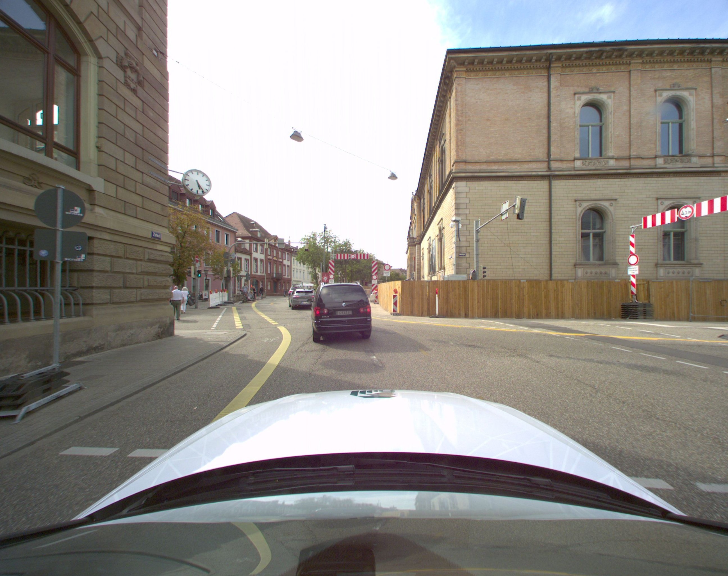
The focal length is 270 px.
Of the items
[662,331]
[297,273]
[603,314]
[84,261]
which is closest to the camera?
[84,261]

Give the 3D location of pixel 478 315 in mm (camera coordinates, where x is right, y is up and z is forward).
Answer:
(5769, -1526, 14407)

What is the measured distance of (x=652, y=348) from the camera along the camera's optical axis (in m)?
7.33

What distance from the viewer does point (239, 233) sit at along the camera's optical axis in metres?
50.9

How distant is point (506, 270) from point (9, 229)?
72.1 feet

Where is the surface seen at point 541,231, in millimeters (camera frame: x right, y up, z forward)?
(12215, 3871, 19352)

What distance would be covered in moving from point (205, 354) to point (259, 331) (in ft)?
12.9

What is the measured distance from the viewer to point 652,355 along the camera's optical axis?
6.54 metres

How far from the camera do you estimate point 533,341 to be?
7923mm

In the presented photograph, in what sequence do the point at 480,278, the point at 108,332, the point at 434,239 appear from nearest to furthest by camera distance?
the point at 108,332, the point at 480,278, the point at 434,239

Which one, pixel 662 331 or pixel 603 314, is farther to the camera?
pixel 603 314

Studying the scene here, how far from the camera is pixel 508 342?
25.7ft

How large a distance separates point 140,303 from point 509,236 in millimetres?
20641

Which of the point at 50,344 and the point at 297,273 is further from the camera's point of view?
the point at 297,273

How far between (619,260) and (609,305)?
752 centimetres

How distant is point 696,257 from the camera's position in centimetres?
1873

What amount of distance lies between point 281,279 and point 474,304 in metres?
53.5

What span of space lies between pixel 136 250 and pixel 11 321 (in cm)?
283

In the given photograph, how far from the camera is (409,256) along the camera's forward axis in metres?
50.0

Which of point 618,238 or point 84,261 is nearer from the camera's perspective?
point 84,261

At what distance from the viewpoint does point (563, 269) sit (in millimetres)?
19233

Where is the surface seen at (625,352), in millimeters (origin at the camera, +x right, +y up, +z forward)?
(6334, -1620, 6737)

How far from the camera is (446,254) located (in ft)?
76.0
